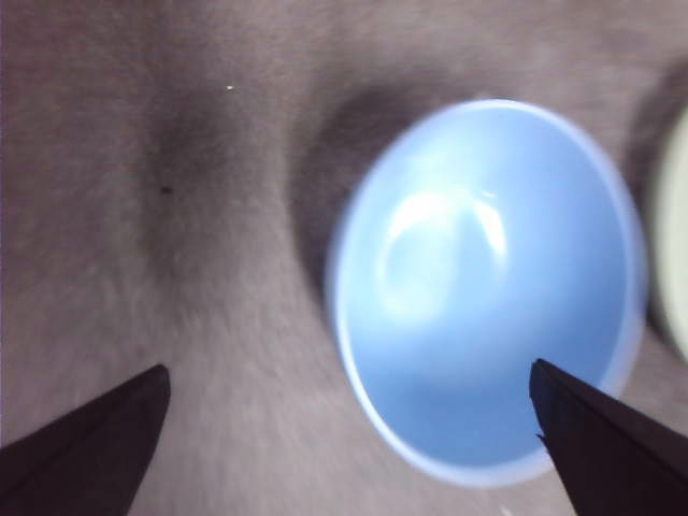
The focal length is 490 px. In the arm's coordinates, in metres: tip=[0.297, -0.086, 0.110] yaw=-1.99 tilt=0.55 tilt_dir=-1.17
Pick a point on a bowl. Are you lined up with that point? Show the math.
Bowl: at (484, 280)
Where the gripper would land: (275, 336)
Error right in the image ≈ 0.102 m
Error up in the image ≈ 0.022 m
Image right, in the arm's axes = (cos(yaw), sin(yaw)) = (cos(-1.99), sin(-1.99)) = (-0.407, -0.913)
Image up, in the arm's axes = (-sin(yaw), cos(yaw)) = (0.913, -0.407)
Move = error right × image right + error up × image up = 0.102 × (-0.407, -0.913) + 0.022 × (0.913, -0.407) = (-0.021, -0.102) m
New position = tip + move = (0.297, -0.086) + (-0.021, -0.102) = (0.276, -0.188) m
Length of the move = √((-0.021)² + (-0.102)²) = 0.104 m
Lined up (within 0.02 m)? 0.104 ≥ 0.02, so no
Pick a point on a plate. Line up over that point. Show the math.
Plate: at (672, 247)
Where the gripper would land: (275, 336)
Error right in the image ≈ 0.222 m
Error up in the image ≈ 0.038 m
Image right, in the arm's axes = (cos(yaw), sin(yaw)) = (cos(-1.99), sin(-1.99)) = (-0.407, -0.913)
Image up, in the arm's axes = (-sin(yaw), cos(yaw)) = (0.913, -0.407)
Move = error right × image right + error up × image up = 0.222 × (-0.407, -0.913) + 0.038 × (0.913, -0.407) = (-0.056, -0.218) m
New position = tip + move = (0.297, -0.086) + (-0.056, -0.218) = (0.241, -0.304) m
Length of the move = √((-0.056)² + (-0.218)²) = 0.225 m
Lined up before moving (within 0.02 m)? 0.225 ≥ 0.02, so no
